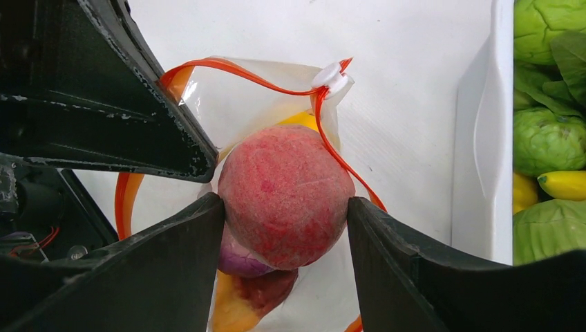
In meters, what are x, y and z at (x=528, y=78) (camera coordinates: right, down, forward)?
(0.233, -0.084, 0.289)

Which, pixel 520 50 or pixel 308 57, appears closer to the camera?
pixel 520 50

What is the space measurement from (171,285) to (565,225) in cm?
28.1

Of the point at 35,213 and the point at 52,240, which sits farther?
the point at 52,240

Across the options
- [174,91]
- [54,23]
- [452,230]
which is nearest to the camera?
[54,23]

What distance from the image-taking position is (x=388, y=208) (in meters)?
0.37

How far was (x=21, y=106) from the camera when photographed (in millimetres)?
109

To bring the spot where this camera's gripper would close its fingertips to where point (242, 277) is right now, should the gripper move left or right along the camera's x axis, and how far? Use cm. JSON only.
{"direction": "left", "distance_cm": 2.3}

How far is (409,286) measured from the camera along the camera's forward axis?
0.07 meters

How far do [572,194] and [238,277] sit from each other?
296 millimetres

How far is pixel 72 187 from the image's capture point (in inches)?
16.23

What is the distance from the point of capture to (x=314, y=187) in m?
0.13

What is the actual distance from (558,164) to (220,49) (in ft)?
1.41

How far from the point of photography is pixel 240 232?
5.30 inches

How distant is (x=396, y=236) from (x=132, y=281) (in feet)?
0.24

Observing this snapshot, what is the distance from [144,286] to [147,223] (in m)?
0.37

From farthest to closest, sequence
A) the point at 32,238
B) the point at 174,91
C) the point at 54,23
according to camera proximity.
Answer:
the point at 32,238 > the point at 174,91 > the point at 54,23

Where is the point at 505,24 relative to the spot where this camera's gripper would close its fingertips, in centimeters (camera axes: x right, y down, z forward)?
(18.8, -13.9, 10.5)

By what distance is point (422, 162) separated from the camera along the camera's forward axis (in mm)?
376

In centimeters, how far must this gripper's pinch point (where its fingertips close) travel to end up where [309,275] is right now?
24.3

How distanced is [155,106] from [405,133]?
336 millimetres

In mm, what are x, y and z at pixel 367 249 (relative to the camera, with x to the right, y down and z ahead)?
(28, 31, 110)

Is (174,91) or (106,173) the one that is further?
(106,173)

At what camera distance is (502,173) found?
226mm

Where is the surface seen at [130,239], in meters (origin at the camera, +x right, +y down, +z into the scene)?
(-0.045, 0.021, 0.083)

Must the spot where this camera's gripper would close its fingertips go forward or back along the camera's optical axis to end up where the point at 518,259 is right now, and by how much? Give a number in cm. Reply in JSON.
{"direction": "forward", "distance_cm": 9.5}

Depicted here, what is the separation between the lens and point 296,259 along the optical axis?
13.2cm
